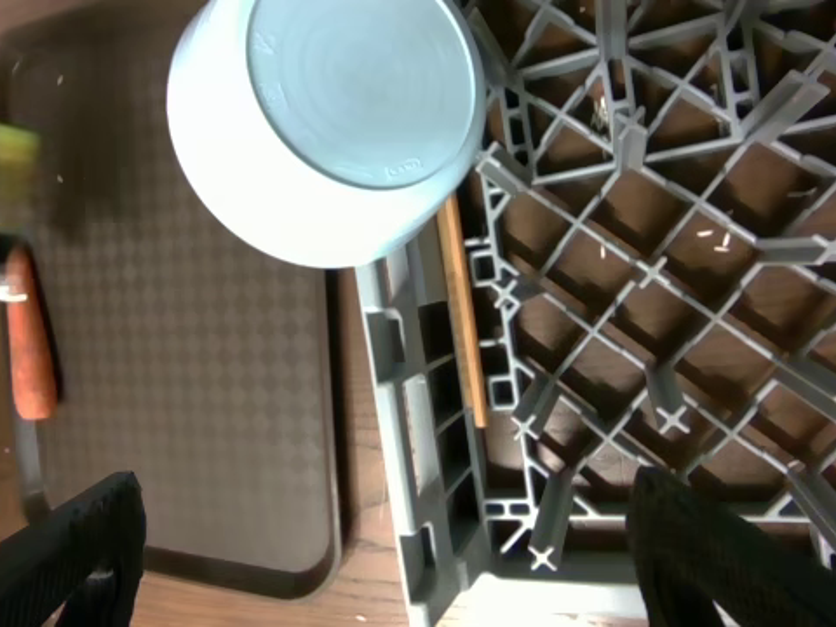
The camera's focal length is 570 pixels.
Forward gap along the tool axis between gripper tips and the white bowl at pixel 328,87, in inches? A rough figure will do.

5

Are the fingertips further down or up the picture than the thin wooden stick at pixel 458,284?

Down

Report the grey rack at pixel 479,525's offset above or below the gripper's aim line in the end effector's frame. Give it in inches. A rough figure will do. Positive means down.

6

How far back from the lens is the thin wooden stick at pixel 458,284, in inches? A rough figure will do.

11

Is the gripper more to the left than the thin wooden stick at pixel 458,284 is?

Yes

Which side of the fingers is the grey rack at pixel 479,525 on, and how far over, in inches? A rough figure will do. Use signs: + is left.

-2

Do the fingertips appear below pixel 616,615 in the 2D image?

No

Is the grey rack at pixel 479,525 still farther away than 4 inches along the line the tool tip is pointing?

Yes

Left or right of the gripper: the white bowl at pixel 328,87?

left

